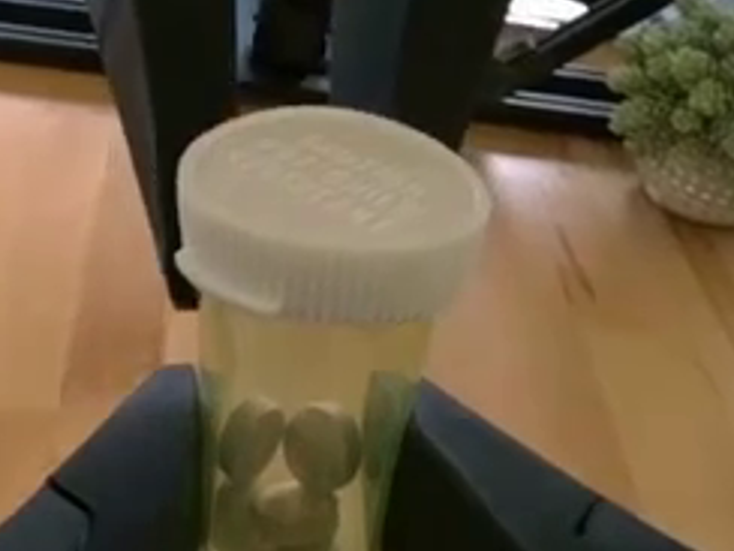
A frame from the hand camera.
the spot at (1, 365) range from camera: 46.0cm.
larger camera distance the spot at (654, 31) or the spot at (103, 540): The spot at (654, 31).
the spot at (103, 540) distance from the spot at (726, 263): 65.9cm.
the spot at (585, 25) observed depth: 74.1cm.
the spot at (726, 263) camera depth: 67.5cm.
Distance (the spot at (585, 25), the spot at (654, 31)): 7.2cm.
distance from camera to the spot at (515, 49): 75.3cm.
